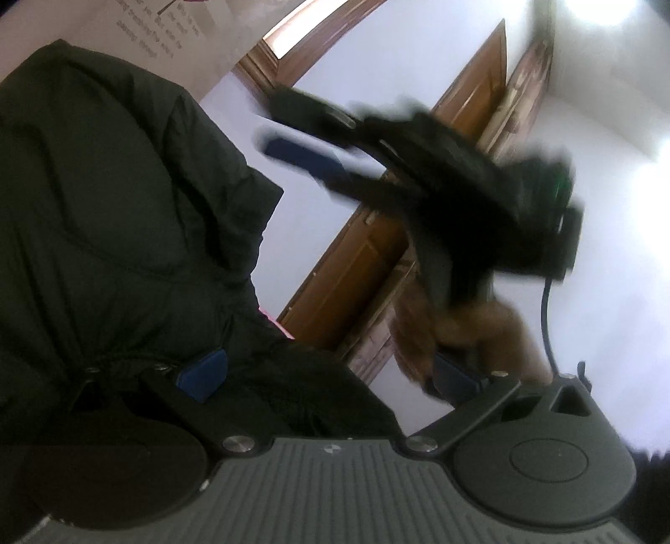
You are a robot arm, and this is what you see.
farther from lens, the spot at pixel column 300, row 29 or the spot at pixel column 237, row 439: spot at pixel column 300, row 29
farther from lens, the spot at pixel column 403, row 101 or the spot at pixel column 475, row 126: spot at pixel column 475, row 126
farther from lens, the spot at pixel column 564, row 294 or the spot at pixel column 257, row 440: spot at pixel column 564, row 294
distance from the spot at pixel column 475, row 126 to the spot at pixel column 278, row 288 (cm): 121.5
the spot at pixel column 257, row 440 distance from the spot at pixel column 564, row 294 (cm): 171.3
straight-line distance the spot at pixel column 403, row 101 to the spot at pixel column 300, row 29 (cm): 46.5
camera range to the spot at pixel column 278, row 288 (cm): 89.3
